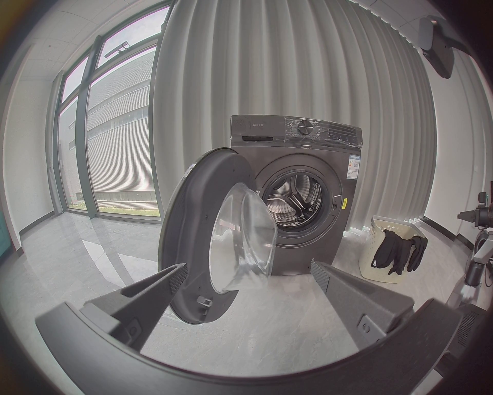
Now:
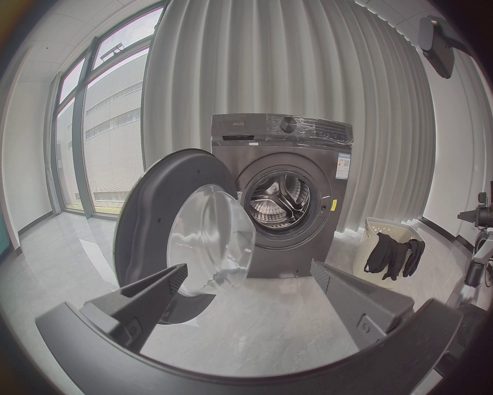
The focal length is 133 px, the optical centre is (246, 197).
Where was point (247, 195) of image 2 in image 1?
[264, 194]
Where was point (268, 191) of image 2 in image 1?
[279, 191]
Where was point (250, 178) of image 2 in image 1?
[267, 178]
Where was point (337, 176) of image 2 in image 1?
[348, 176]
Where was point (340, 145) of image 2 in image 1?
[351, 147]
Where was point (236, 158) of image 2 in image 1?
[254, 158]
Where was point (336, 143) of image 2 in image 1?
[348, 145]
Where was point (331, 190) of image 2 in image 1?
[342, 189]
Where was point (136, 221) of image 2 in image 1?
[185, 218]
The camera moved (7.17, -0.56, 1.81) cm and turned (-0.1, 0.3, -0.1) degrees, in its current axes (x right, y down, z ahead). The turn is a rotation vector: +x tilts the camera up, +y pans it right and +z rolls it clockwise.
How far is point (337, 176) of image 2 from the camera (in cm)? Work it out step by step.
Same point in image 1: (348, 176)
Lens distortion: too large to triangulate
Estimated depth ≈ 49.7 cm
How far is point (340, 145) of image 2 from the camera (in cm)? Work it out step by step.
Same point in image 1: (351, 147)
Lens distortion: too large to triangulate
Estimated depth ≈ 45.2 cm
